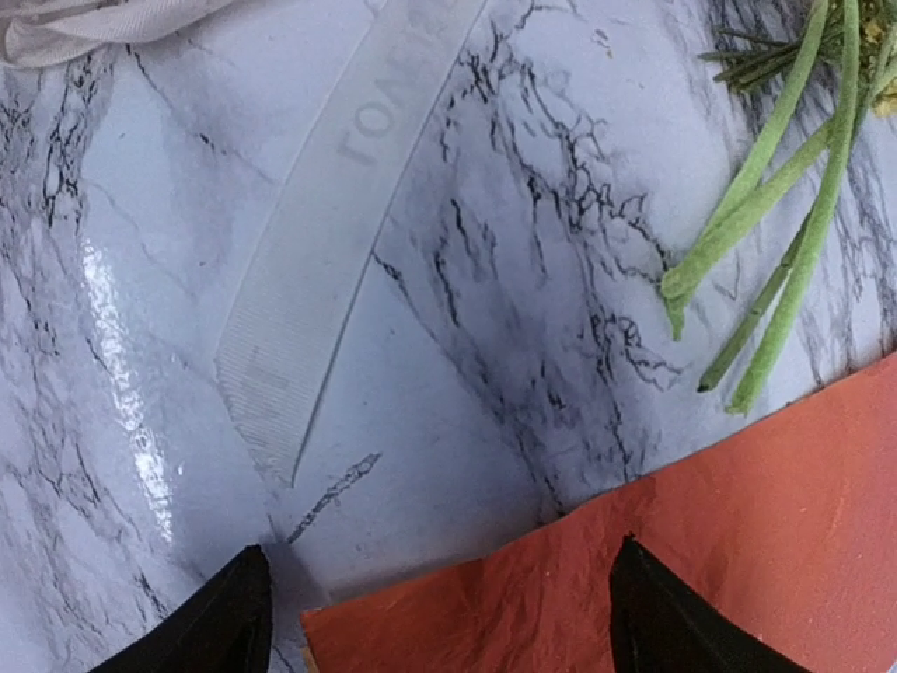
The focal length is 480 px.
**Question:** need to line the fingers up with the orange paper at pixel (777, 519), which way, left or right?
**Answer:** Right

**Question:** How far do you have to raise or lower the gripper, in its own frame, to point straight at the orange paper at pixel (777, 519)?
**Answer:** Down: 3.3 centimeters

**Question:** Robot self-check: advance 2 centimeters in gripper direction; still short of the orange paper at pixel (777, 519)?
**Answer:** Yes

